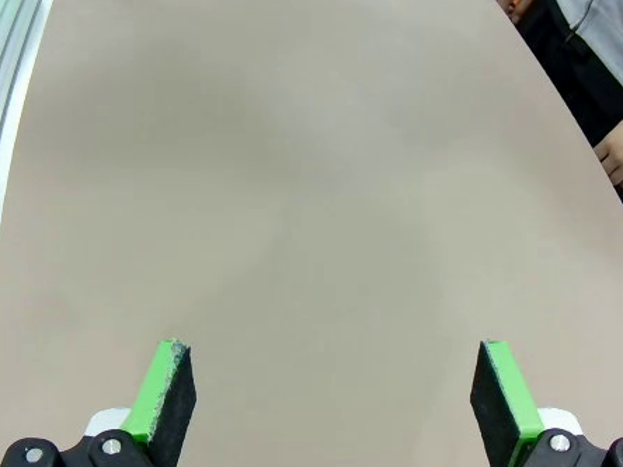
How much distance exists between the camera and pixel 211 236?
1.178 ft

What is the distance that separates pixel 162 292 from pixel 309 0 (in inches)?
15.39

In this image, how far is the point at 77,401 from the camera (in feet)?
0.907

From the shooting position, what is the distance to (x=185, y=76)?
0.438m

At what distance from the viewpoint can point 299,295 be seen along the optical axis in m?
0.351

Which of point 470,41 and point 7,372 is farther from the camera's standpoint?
point 470,41

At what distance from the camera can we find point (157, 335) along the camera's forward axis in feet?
1.023

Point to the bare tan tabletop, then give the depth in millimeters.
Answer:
(286, 191), 396 millimeters

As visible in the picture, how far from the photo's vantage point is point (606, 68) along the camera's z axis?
639 mm

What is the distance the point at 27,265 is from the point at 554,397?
399mm

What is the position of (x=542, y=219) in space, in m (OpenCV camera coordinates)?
(0.217, -0.013, 0.449)

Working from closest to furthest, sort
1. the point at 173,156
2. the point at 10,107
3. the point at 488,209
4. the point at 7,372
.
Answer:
the point at 7,372 < the point at 173,156 < the point at 488,209 < the point at 10,107

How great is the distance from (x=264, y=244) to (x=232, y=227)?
27 mm

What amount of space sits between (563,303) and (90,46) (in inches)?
19.29

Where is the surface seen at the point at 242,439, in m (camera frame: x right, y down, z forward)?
(-0.042, 0.124, 0.290)

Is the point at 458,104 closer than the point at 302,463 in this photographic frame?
No

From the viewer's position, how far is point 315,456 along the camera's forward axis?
0.294 metres

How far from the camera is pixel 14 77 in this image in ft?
1.899
